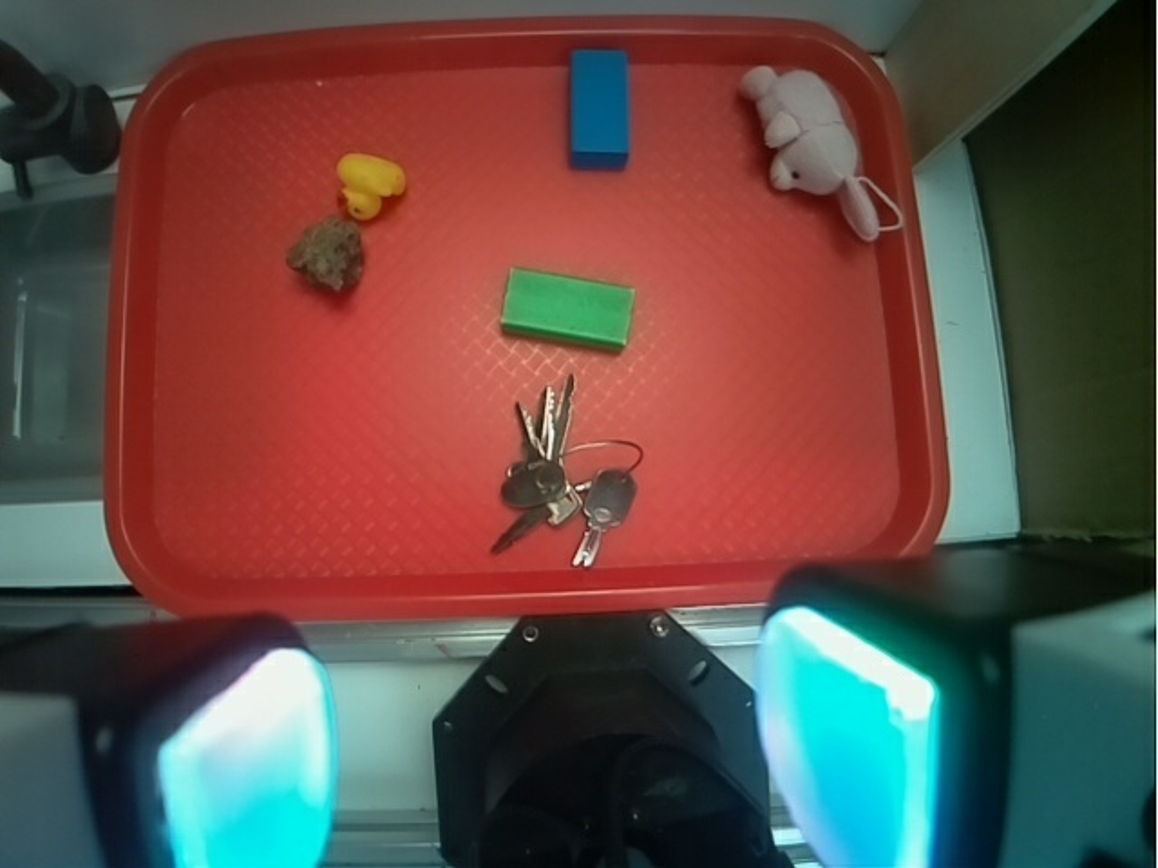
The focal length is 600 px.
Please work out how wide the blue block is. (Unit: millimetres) About 30 millimeters.
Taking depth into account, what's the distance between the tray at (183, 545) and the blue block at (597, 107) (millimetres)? About 301 millimeters.
